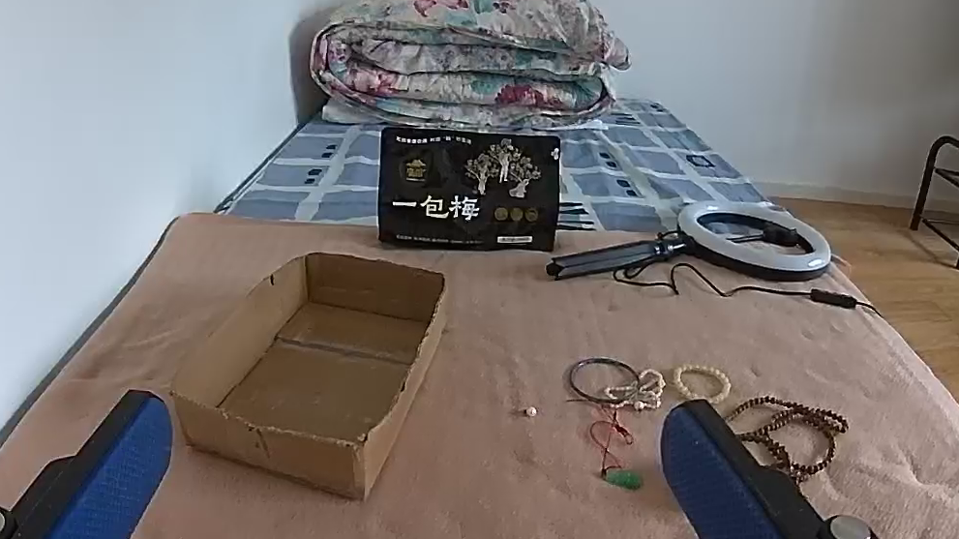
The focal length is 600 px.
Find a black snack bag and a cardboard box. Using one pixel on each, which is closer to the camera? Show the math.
Black snack bag: at (453, 190), depth ~ 76.7 cm
Cardboard box: at (302, 386), depth ~ 52.3 cm
Compare the depths: 52.3 < 76.7
Answer: cardboard box
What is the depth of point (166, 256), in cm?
73.7
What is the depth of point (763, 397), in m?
0.49
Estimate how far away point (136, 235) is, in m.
0.71
